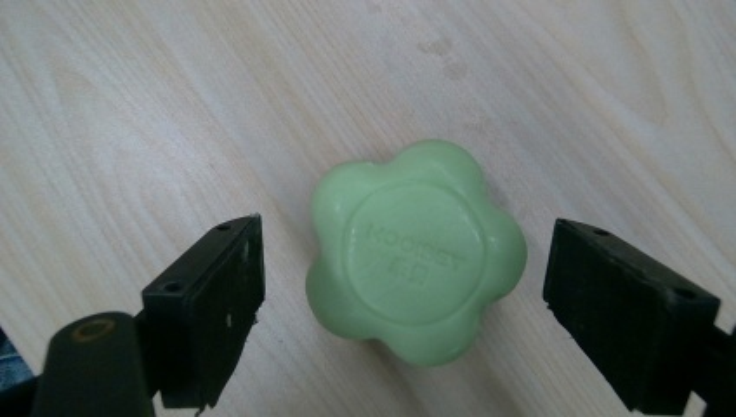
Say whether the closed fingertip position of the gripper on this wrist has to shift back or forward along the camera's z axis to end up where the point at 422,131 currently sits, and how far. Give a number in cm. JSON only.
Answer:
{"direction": "forward", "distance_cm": 2.6}

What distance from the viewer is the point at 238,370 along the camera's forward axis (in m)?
0.136

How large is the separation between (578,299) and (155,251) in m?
0.136

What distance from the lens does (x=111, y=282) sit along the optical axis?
137 mm

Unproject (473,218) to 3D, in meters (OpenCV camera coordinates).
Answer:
(0.029, 0.003, 0.104)

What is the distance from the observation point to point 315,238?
138 mm

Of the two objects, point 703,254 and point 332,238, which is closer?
point 332,238

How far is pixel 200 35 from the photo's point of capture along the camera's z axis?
0.454 ft

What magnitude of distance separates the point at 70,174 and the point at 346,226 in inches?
4.32

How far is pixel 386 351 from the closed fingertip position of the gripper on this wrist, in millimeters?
52

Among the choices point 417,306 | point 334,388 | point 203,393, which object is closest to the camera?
point 203,393

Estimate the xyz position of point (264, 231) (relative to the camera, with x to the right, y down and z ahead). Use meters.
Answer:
(-0.037, 0.009, 0.138)

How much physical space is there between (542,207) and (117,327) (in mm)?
131

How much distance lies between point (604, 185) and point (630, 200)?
0.011 metres

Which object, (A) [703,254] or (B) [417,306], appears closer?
(B) [417,306]

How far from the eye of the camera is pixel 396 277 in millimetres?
102

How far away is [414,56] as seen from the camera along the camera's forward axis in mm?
139

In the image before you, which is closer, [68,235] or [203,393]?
[203,393]

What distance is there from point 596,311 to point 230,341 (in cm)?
7.5

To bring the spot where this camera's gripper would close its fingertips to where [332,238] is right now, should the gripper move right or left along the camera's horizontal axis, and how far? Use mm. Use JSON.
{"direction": "left", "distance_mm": 19}

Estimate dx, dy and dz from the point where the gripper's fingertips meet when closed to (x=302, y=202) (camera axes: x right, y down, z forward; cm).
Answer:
(-3.2, -0.9, 2.5)

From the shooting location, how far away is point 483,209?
10.6cm

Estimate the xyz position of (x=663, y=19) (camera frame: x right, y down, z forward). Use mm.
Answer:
(110, -70, 139)

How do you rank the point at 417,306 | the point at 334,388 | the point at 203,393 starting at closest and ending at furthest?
the point at 203,393 → the point at 417,306 → the point at 334,388

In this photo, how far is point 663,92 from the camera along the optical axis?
139 mm

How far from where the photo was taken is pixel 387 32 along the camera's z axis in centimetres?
13.9

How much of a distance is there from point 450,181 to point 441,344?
0.045m
